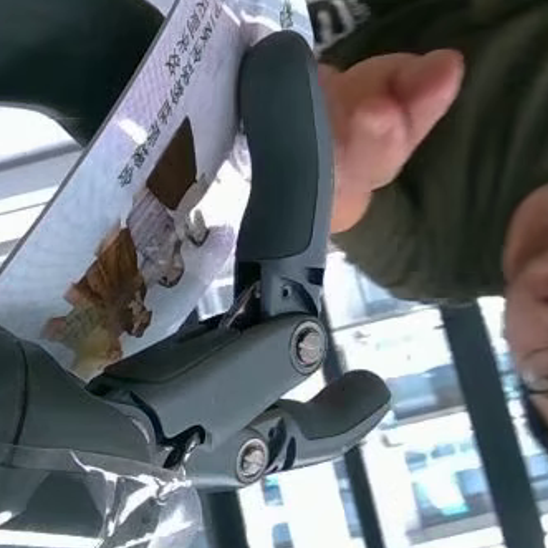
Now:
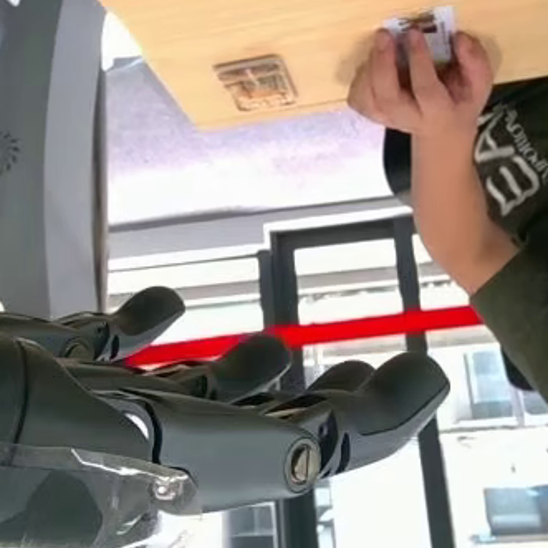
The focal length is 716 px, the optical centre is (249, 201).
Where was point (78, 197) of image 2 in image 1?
out of view
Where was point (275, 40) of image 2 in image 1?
out of view
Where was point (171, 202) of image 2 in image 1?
[34, 142]
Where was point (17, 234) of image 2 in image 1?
out of view
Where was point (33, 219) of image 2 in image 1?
out of view
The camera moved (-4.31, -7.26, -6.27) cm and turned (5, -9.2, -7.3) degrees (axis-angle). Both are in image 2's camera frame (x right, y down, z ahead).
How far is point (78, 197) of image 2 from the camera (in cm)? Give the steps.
Match in image 1: out of view, so can't triangulate
Depth by eye ~ 140.9 cm
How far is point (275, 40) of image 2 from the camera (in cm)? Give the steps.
Match in image 1: out of view, so can't triangulate
Depth by eye ~ 56.6 cm
